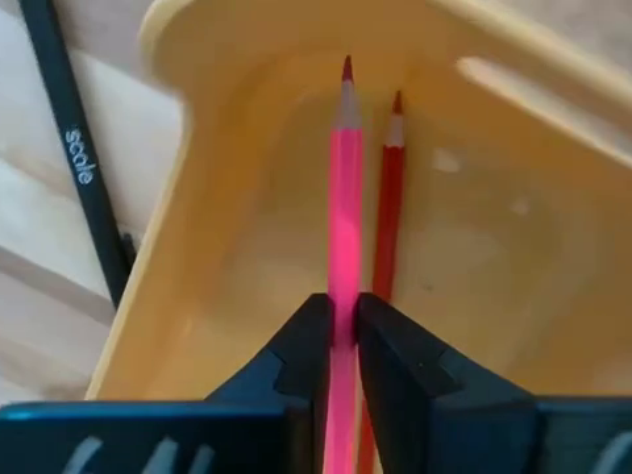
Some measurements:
### Please tell me the depth of the red pencil near (387, 198) as seen from the camera.
Approx. 14.7 centimeters.

### Please tell me the depth of the black pen near (77, 146) as seen from the camera.
Approx. 14.5 centimeters.

### Please tell me the depth of the pink pencil near (345, 198) as seen from the camera.
Approx. 9.3 centimeters.

### Please tell me the depth of the spot at pixel (69, 30) as seen from the camera.
Approx. 13.9 centimeters.

### Please tell me the depth of the spot at pixel (192, 100) as seen from the camera.
Approx. 13.0 centimeters.

### Please tell me the depth of the spot at pixel (54, 244) as seen from the camera.
Approx. 16.9 centimeters.

### Depth comparison between the spot at pixel (479, 78) and the spot at pixel (149, 364): which is farther?
The spot at pixel (149, 364).

